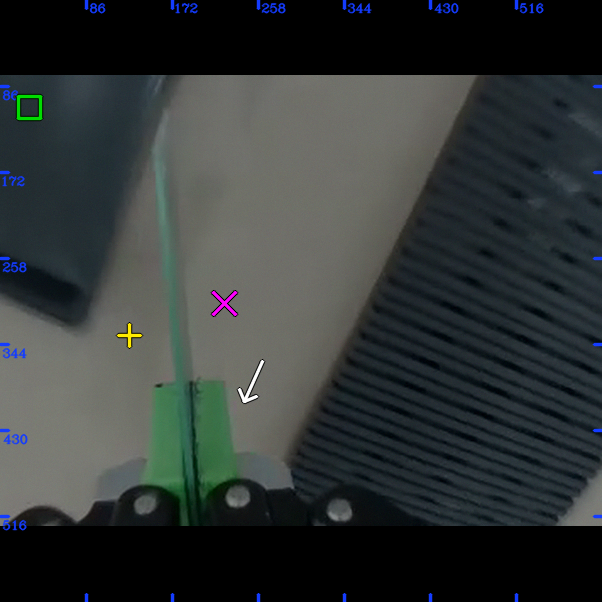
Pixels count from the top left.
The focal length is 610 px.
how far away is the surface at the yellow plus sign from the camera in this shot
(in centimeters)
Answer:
~33.5 centimeters
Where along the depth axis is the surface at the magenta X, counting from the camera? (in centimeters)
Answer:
~32.5 centimeters
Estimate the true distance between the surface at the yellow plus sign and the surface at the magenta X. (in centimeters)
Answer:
~5.9 centimeters
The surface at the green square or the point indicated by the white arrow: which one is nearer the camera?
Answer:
the surface at the green square
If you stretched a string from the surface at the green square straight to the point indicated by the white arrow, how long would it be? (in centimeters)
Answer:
~20.1 centimeters
